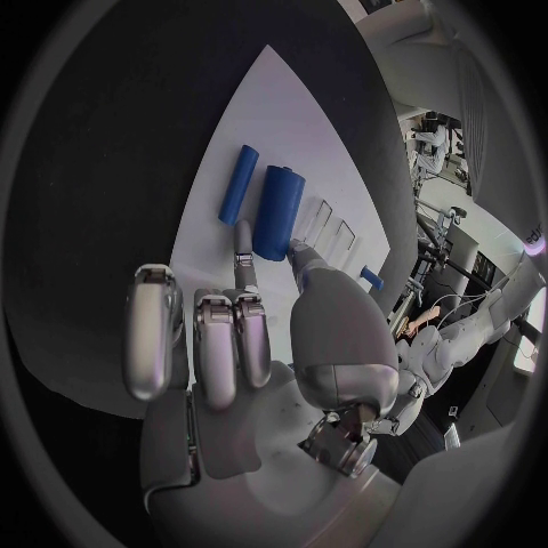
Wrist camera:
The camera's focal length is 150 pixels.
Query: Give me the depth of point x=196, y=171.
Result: 10.2 cm
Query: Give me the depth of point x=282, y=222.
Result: 11.6 cm
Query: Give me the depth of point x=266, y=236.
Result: 11.9 cm
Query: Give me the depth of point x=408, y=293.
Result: 127.8 cm
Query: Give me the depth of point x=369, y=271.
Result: 24.3 cm
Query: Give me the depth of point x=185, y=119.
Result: 8.1 cm
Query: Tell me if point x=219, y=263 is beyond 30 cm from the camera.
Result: no
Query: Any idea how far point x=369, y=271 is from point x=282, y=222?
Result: 21.4 cm
